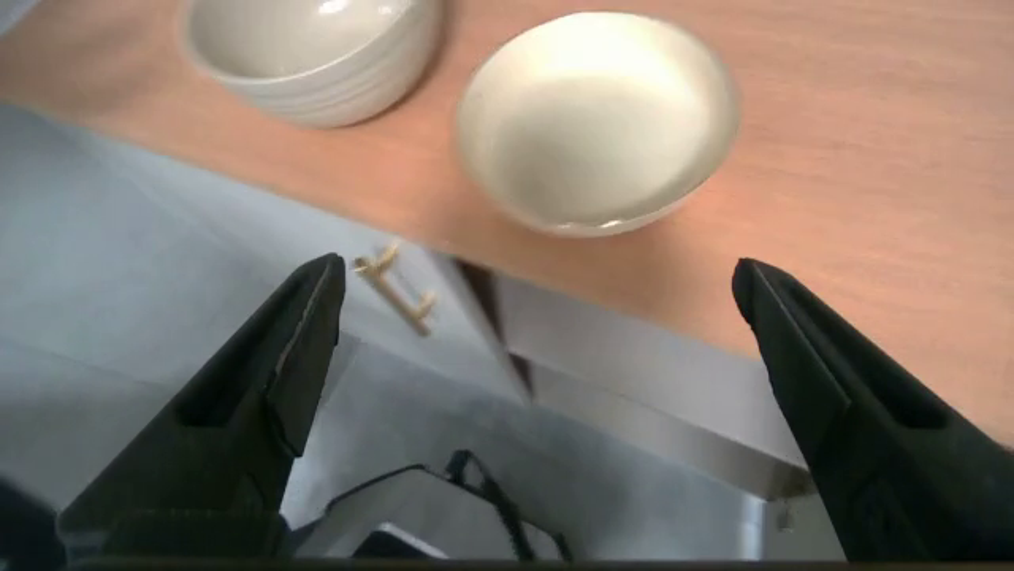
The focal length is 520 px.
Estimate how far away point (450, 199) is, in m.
0.283
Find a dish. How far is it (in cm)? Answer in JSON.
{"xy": [599, 119], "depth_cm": 29.1}
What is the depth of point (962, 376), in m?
0.204
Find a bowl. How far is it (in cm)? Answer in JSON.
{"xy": [309, 48], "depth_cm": 33.9}
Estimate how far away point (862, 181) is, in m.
0.253
